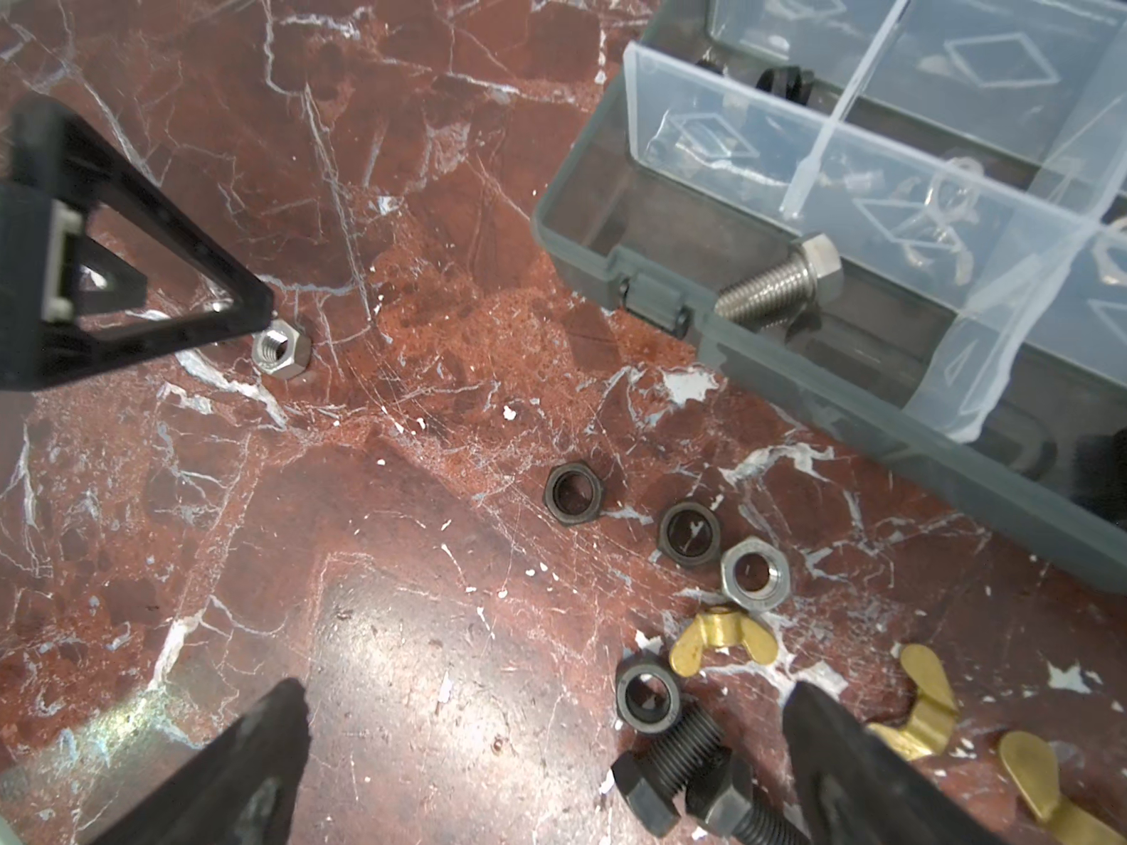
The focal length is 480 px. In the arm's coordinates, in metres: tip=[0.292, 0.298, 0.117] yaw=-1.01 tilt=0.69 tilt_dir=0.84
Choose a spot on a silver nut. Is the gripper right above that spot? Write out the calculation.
Silver nut: pixel (754, 573)
Spot straight below the gripper: (593, 613)
Gap right in the image ~ 0.063 m
Gap up in the image ~ 0.016 m
Image right, in the arm's axes = (cos(yaw), sin(yaw)) = (cos(-1.01), sin(-1.01)) = (0.532, -0.847)
Image up, in the arm's axes = (-sin(yaw), cos(yaw)) = (0.847, 0.532)
Move = gap right * image right + gap up * image up = 0.063 * (0.532, -0.847) + 0.016 * (0.847, 0.532) = (0.047, -0.045) m
Target = tip + move = (0.292, 0.298) + (0.047, -0.045) = (0.339, 0.253) m
Distance to move = sqrt(0.047**2 + (-0.045)**2) = 0.065 m
Lined up (within 0.02 m)? 0.065 >= 0.02, so no
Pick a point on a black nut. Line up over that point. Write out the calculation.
Black nut: pixel (647, 694)
Spot straight below the gripper: (593, 613)
Gap right in the image ~ 0.021 m
Gap up in the image ~ -0.027 m
Image right, in the arm's axes = (cos(yaw), sin(yaw)) = (cos(-1.01), sin(-1.01)) = (0.532, -0.847)
Image up, in the arm's axes = (-sin(yaw), cos(yaw)) = (0.847, 0.532)
Move = gap right * image right + gap up * image up = 0.021 * (0.532, -0.847) + (-0.027) * (0.847, 0.532) = (-0.012, -0.032) m
Target = tip + move = (0.292, 0.298) + (-0.012, -0.032) = (0.280, 0.266) m
Distance to move = sqrt((-0.012)**2 + (-0.032)**2) = 0.034 m
Lined up before moving (within 0.02 m)? 0.034 >= 0.02, so no
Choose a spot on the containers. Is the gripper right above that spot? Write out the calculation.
Containers: pixel (688, 296)
Spot straight below the gripper: (593, 613)
Gap right in the image ~ 0.040 m
Gap up in the image ~ 0.103 m
Image right, in the arm's axes = (cos(yaw), sin(yaw)) = (cos(-1.01), sin(-1.01)) = (0.532, -0.847)
Image up, in the arm's axes = (-sin(yaw), cos(yaw)) = (0.847, 0.532)
Move = gap right * image right + gap up * image up = 0.040 * (0.532, -0.847) + 0.103 * (0.847, 0.532) = (0.109, 0.021) m
Target = tip + move = (0.292, 0.298) + (0.109, 0.021) = (0.401, 0.319) m
Distance to move = sqrt(0.109**2 + 0.021**2) = 0.111 m
Lined up (within 0.02 m)? 0.111 >= 0.02, so no
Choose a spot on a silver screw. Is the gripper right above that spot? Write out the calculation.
Silver screw: pixel (780, 289)
Spot straight below the gripper: (593, 613)
Gap right in the image ~ 0.076 m
Gap up in the image ~ 0.116 m
Image right, in the arm's axes = (cos(yaw), sin(yaw)) = (cos(-1.01), sin(-1.01)) = (0.532, -0.847)
Image up, in the arm's axes = (-sin(yaw), cos(yaw)) = (0.847, 0.532)
Move = gap right * image right + gap up * image up = 0.076 * (0.532, -0.847) + 0.116 * (0.847, 0.532) = (0.139, -0.003) m
Target = tip + move = (0.292, 0.298) + (0.139, -0.003) = (0.431, 0.295) m
Distance to move = sqrt(0.139**2 + (-0.003)**2) = 0.139 m
Lined up (within 0.02 m)? 0.139 >= 0.02, so no
